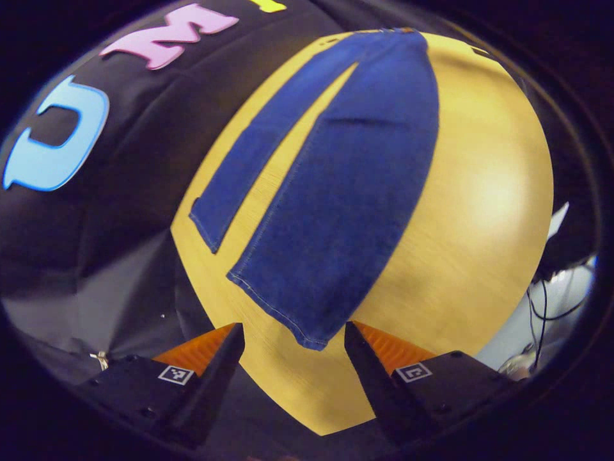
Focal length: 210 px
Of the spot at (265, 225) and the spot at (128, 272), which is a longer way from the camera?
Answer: The spot at (128, 272)
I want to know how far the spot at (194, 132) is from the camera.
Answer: 49.6 centimeters
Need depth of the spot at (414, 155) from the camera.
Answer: 19.8 centimeters
